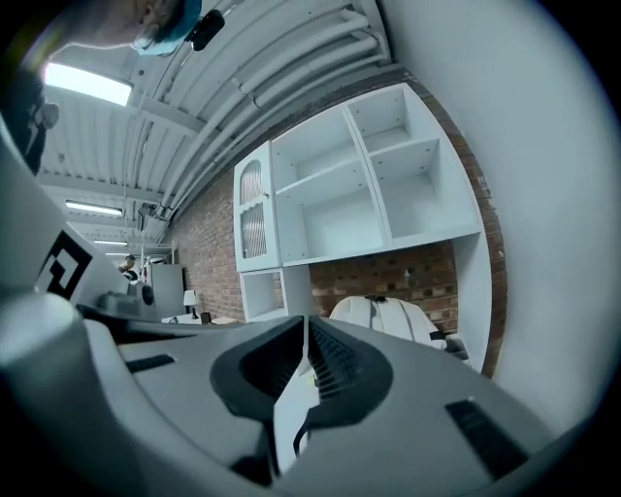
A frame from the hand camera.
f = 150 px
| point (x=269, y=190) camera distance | 62.0 cm |
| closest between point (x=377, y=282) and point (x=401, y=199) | Point (x=401, y=199) |
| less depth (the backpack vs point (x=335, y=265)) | The backpack |
